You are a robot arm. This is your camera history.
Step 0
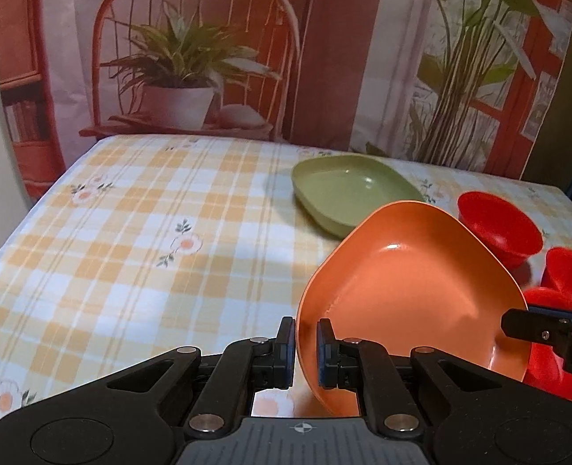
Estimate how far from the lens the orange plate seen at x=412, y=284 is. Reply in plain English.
In camera coordinates, the orange plate seen at x=412, y=284 has a depth of 20.4 cm.
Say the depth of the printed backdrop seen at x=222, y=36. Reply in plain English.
The estimated depth of the printed backdrop seen at x=222, y=36 from the camera is 50.0 cm.
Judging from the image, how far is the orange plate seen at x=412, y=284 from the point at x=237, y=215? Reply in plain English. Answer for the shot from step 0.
The Euclidean distance from the orange plate seen at x=412, y=284 to the point at x=237, y=215 measures 22.5 cm.
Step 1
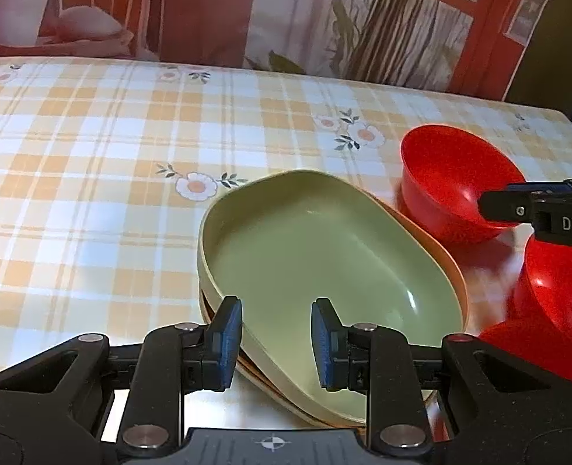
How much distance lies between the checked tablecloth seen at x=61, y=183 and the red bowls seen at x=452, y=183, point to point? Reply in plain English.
The real-world distance between the checked tablecloth seen at x=61, y=183 and the red bowls seen at x=452, y=183 is approximately 33.4 cm.
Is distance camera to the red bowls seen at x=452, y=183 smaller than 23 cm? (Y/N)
N
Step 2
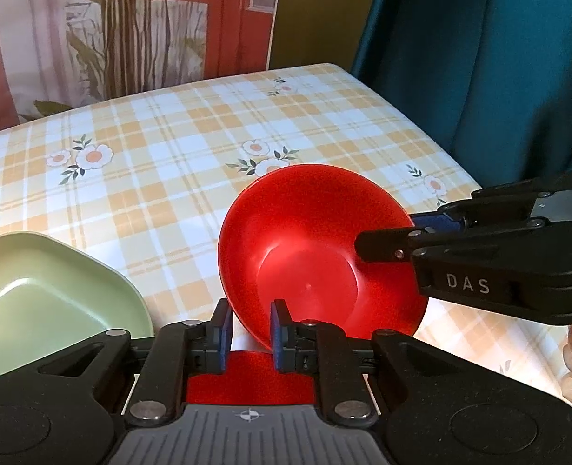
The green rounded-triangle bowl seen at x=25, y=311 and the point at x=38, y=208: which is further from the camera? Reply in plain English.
Comparing the green rounded-triangle bowl seen at x=25, y=311 with the point at x=38, y=208, the object at greater depth is the point at x=38, y=208.
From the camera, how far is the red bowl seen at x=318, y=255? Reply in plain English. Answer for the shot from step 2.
The distance from the camera to the red bowl seen at x=318, y=255 is 22.7 cm.
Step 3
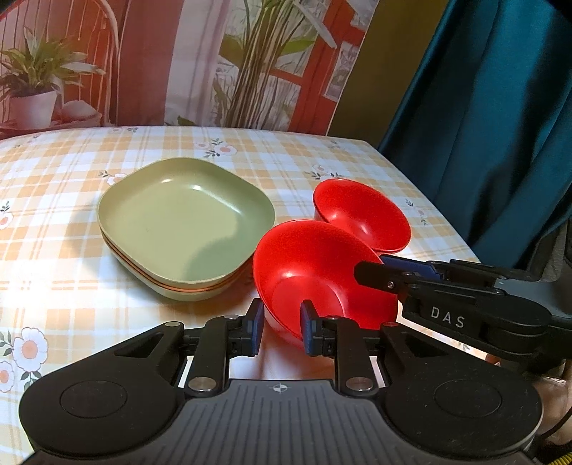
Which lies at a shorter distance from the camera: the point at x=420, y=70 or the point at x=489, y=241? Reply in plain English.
Comparing how far the point at x=420, y=70 and the point at x=489, y=241 are from the camera, the nearer is the point at x=489, y=241.
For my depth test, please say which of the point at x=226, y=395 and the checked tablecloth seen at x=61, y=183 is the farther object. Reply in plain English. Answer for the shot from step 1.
Of the two, the point at x=226, y=395 and the checked tablecloth seen at x=61, y=183, the farther is the checked tablecloth seen at x=61, y=183.
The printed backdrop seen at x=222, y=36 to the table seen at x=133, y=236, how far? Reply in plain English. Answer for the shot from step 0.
A string stretched from the printed backdrop seen at x=222, y=36 to the table seen at x=133, y=236 would measure 38.8 cm.
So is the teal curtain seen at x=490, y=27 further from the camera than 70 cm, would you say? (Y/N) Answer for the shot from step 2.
N
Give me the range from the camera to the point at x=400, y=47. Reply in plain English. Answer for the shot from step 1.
From the lens, the point at x=400, y=47 is about 54.1 cm away.
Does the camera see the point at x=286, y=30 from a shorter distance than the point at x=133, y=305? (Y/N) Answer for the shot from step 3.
N
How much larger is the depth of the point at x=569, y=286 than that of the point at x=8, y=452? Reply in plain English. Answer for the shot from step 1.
The camera's distance to the point at x=569, y=286 is greater than its distance to the point at x=8, y=452 by 25.9 cm.
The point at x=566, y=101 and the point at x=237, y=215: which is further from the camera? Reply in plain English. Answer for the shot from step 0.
Of the pair the point at x=566, y=101 and the point at x=237, y=215, the one farther out is the point at x=566, y=101.
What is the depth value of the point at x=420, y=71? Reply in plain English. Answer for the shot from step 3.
In camera coordinates, the point at x=420, y=71 has a depth of 59.2 cm.
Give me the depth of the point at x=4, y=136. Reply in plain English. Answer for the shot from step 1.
The range from the camera to the point at x=4, y=136 is 32.5 cm.
